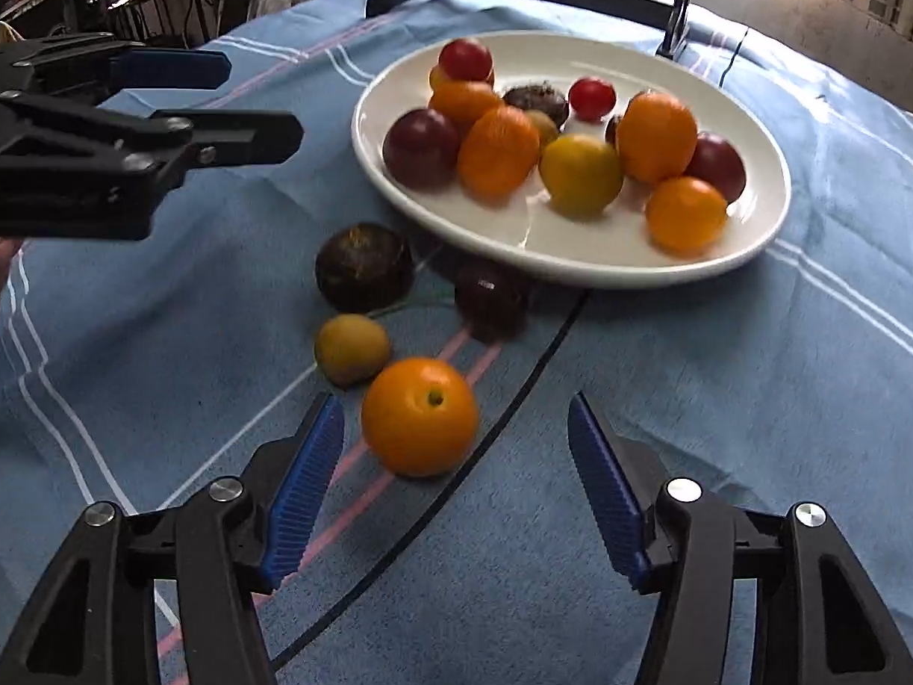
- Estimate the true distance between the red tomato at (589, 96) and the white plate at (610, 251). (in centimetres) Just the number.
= 12.3
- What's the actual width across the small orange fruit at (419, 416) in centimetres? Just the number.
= 3.5
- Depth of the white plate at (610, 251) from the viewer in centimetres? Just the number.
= 20.3
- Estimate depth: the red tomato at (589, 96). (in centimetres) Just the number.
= 26.7
